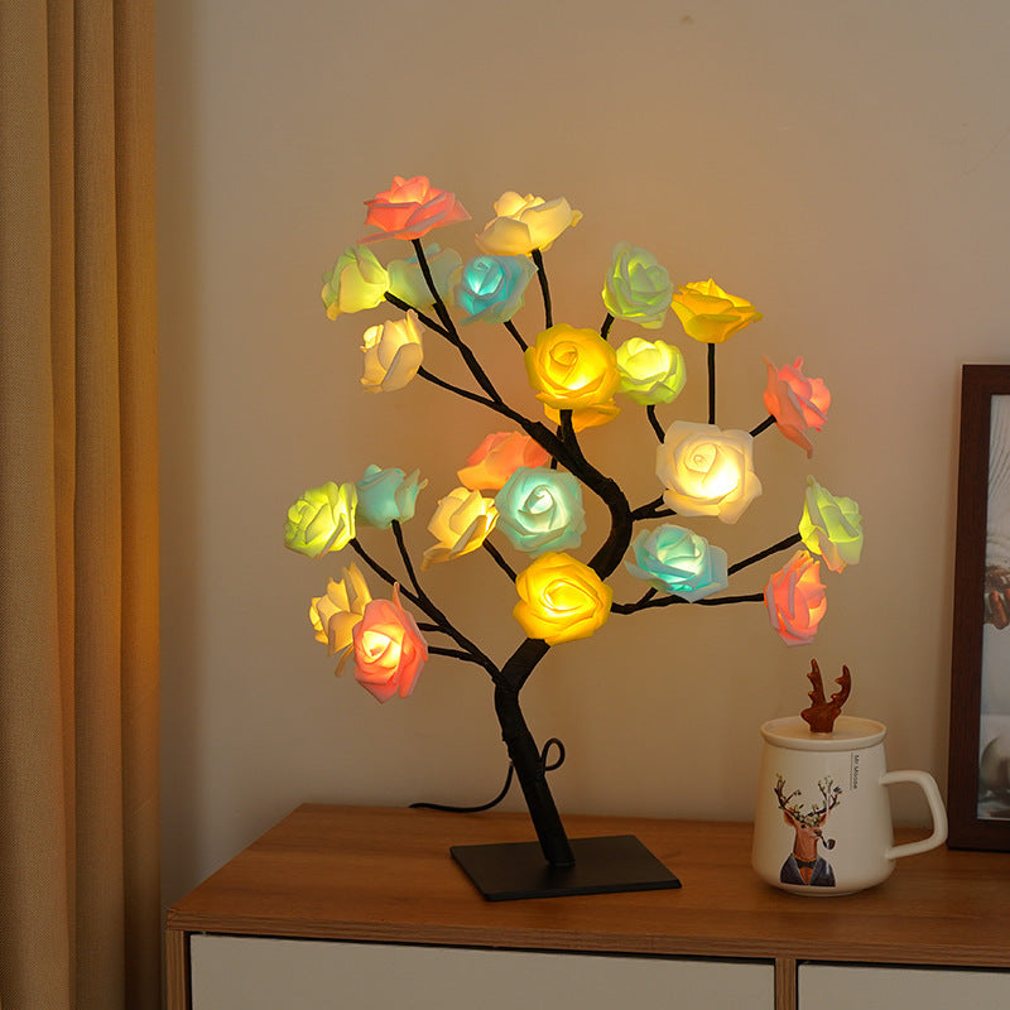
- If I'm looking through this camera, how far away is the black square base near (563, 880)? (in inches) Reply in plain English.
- The black square base near (563, 880) lies at roughly 43.0 in from the camera.
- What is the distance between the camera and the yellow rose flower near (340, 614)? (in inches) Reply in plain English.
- Looking through the camera, the yellow rose flower near (340, 614) is about 43.1 in away.
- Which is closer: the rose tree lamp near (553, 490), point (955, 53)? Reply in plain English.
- Of the rose tree lamp near (553, 490) and point (955, 53), the lower depth value goes to the rose tree lamp near (553, 490).
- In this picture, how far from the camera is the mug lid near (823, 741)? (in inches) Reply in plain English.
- The estimated depth of the mug lid near (823, 741) from the camera is 42.3 in.
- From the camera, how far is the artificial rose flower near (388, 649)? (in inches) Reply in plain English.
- The artificial rose flower near (388, 649) appears at a camera distance of 41.9 in.
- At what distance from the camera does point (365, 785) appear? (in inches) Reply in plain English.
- The z-distance from the camera to point (365, 785) is 51.3 in.
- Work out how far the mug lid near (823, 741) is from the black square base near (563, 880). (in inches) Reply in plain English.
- The distance of the mug lid near (823, 741) from the black square base near (563, 880) is about 7.3 in.
